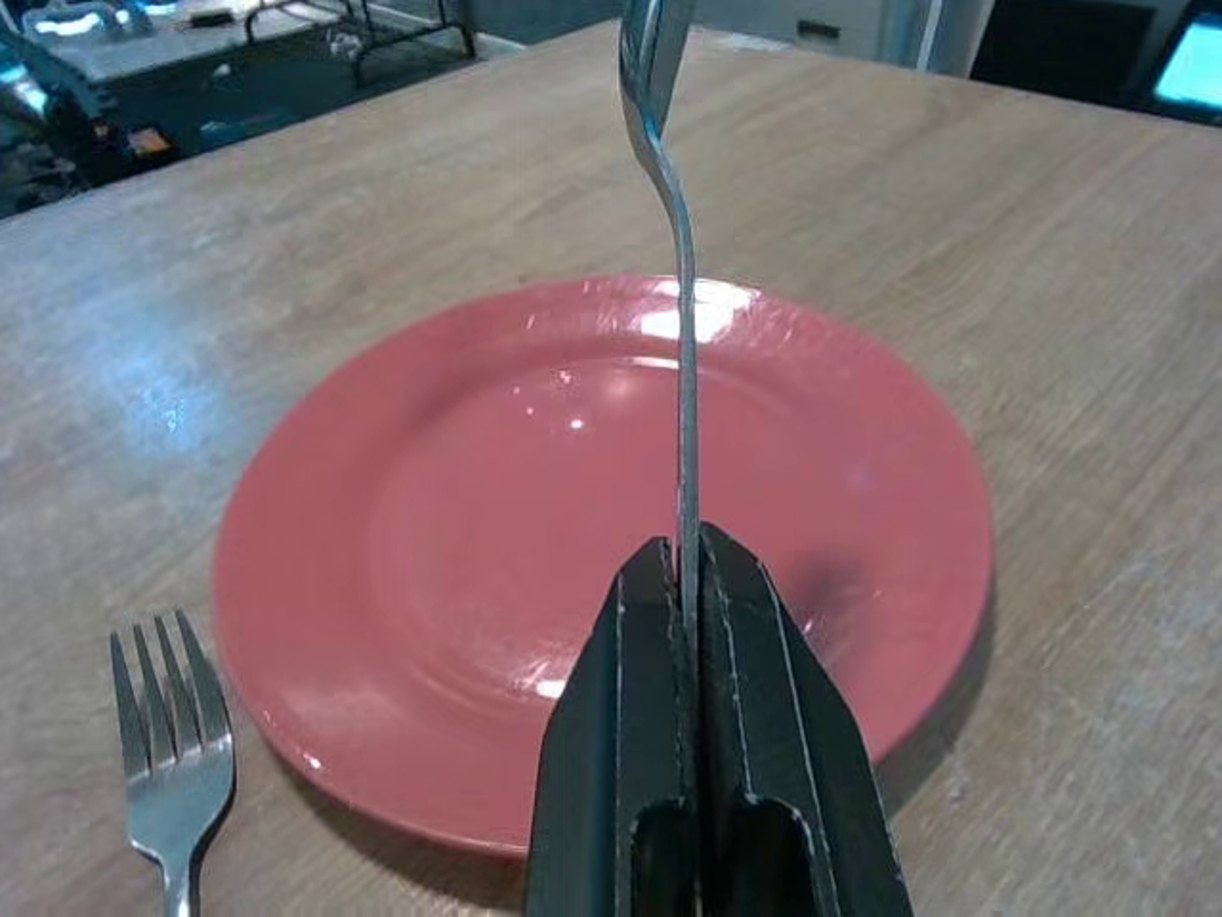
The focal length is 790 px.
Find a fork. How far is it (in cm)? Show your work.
Location: (174, 747)
Opposite edges: (124, 769), (235, 758)
Apparent span = √((235 − 124)² + (769 − 758)²) = 112 px
Actual span ≈ 2.7 cm
Distance = focal length × actual span ÷ apparent span = 790 × 2.7 ÷ 112 = 19.0 cm
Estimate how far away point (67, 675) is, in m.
0.217
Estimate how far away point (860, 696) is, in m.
0.181
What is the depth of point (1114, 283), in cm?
32.4
